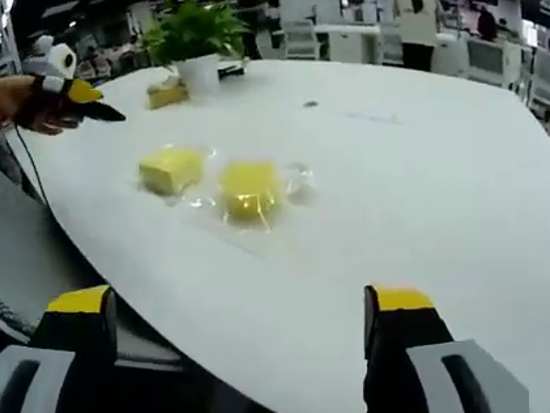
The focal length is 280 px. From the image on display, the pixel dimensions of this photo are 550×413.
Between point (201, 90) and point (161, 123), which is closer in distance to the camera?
point (161, 123)

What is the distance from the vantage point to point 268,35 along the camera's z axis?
4.514 m

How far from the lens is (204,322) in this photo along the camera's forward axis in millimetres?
241

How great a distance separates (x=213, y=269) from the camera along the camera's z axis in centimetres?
29.2

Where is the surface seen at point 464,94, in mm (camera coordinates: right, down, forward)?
(615, -318, 671)

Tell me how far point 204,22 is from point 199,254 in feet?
2.524

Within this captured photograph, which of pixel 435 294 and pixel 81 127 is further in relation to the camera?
pixel 81 127

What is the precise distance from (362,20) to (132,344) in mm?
5735

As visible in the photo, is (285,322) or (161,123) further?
(161,123)

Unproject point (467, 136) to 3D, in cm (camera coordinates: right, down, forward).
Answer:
(41.2, -12.7, 46.8)

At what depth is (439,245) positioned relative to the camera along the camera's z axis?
0.926 ft

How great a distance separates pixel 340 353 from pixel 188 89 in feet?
2.886

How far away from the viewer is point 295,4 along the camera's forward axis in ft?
13.994

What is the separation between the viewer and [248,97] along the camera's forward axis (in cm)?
75.9

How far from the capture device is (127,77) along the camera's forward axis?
1.519m

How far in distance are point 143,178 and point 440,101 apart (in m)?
0.762

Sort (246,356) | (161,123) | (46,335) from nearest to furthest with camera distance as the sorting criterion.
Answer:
(46,335) < (246,356) < (161,123)

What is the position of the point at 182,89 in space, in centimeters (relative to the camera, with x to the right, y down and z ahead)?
(-29.6, -37.6, 80.0)

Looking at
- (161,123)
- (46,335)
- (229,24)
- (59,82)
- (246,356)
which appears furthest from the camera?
(229,24)

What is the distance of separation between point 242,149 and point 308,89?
395 mm

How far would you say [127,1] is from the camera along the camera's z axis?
3660mm

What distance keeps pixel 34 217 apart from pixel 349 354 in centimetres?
49.2

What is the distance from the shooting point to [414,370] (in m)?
0.060
